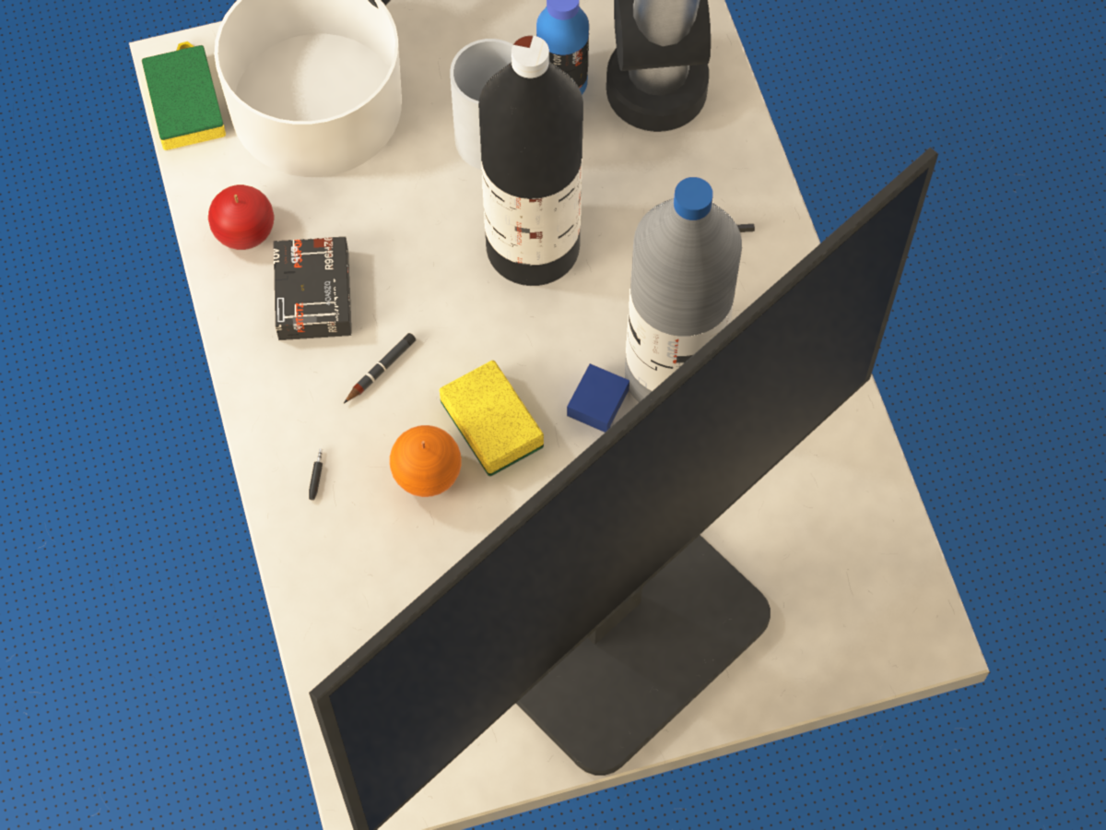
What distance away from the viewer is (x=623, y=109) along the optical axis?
2.039 m

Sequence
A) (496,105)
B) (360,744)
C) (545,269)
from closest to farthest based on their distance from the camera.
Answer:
(360,744), (496,105), (545,269)

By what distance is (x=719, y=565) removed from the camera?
1.853 m

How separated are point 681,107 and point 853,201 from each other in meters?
0.856

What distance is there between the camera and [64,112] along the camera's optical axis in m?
2.896

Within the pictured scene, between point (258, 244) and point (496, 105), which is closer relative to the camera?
point (496, 105)

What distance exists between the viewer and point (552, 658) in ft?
5.592

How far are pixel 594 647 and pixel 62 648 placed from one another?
3.207 feet

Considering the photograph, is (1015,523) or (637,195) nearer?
(637,195)

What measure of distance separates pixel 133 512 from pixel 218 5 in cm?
76.3

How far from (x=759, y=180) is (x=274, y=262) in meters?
0.465

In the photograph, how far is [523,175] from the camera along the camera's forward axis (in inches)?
71.23

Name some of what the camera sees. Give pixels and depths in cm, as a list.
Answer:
- monitor (621, 542): 161.6 cm
- sponge (183, 97): 204.2 cm

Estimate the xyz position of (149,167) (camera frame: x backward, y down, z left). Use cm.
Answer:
(-285.9, -33.0, 53.8)

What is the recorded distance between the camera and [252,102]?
2064 millimetres

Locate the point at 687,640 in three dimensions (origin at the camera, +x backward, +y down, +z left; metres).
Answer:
(-1.824, 0.192, -0.114)

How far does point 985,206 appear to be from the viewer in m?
2.835

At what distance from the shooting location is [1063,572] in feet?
8.573
